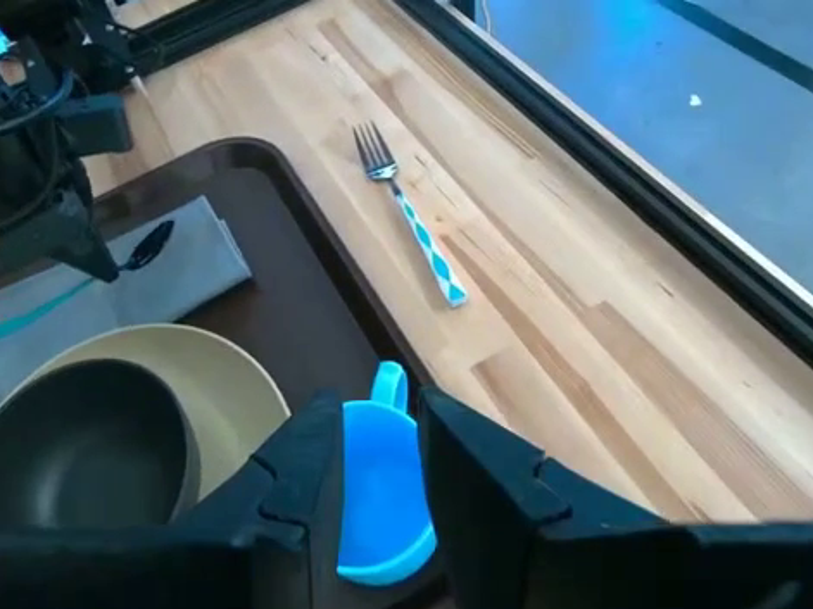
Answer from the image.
end effector to the teal handle at (x=390, y=380) axial:
19 centimetres
the grey napkin at (x=76, y=309) left/right of gripper:
Left
remaining stroke from the fingertips to the grey napkin at (x=76, y=309):
36 centimetres
the teal handle at (x=390, y=380) sideways distance from gripper:
2 centimetres to the right
gap fingertips the fork at (x=380, y=164):
44 centimetres
